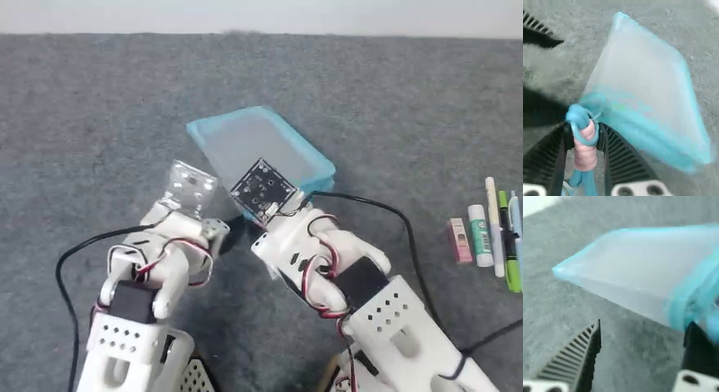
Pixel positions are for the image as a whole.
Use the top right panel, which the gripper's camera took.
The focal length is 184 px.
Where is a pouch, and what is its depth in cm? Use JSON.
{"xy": [646, 102], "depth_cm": 24.3}
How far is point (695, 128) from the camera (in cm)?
26.5
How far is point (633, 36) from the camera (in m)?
0.301
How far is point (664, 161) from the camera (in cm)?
23.8
